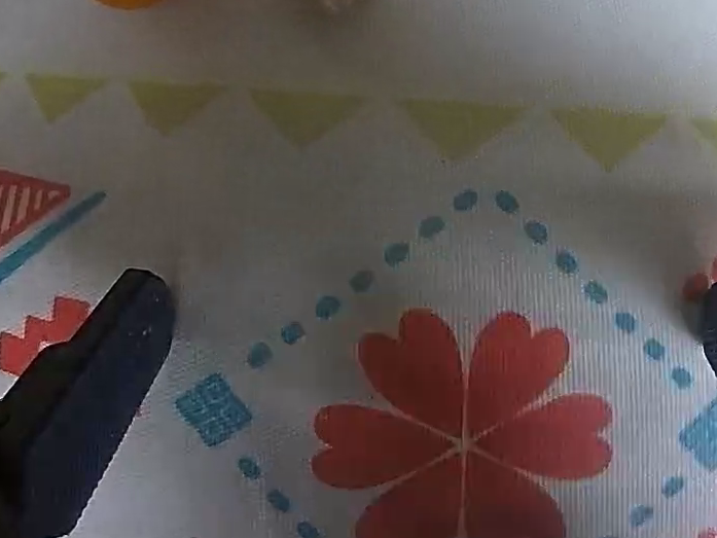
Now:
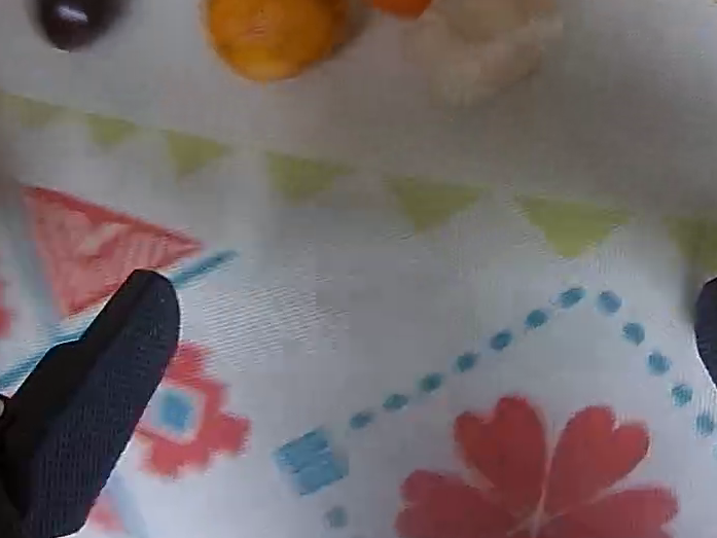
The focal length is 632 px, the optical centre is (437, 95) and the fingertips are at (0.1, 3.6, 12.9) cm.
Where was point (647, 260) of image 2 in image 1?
[540, 157]
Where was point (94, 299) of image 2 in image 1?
out of view
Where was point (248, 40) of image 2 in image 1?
out of view
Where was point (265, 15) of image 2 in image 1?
out of view
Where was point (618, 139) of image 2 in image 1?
[500, 36]
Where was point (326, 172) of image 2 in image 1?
[198, 96]
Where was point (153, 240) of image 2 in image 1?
[23, 191]
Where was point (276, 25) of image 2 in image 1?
out of view
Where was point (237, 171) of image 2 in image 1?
[105, 106]
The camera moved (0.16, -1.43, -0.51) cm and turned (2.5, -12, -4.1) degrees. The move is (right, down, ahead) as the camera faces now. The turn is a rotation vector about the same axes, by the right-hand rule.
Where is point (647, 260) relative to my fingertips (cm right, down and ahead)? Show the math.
Same point in image 1: (540, 157)
Lens distortion: too large to triangulate
Depth ≈ 12.3 cm
Right of the camera ≈ 4.4 cm
Down from the camera ≈ 3.4 cm
From the fingertips = (right, down, depth) - fingertips = (4.4, 3.4, 12.3) - (0.1, 3.6, 12.9) = (4.3, -0.2, -0.6) cm
Between the fingers? maybe
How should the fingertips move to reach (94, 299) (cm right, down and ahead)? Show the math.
Same point in image 1: out of view, so can't triangulate
Depth ≈ 13.8 cm
Right of the camera ≈ -8.8 cm
Down from the camera ≈ 5.2 cm
From the fingertips = (right, down, depth) - fingertips = (-8.8, 5.2, 13.8) - (0.1, 3.6, 12.9) = (-8.9, 1.6, 0.9) cm
Between the fingers? no
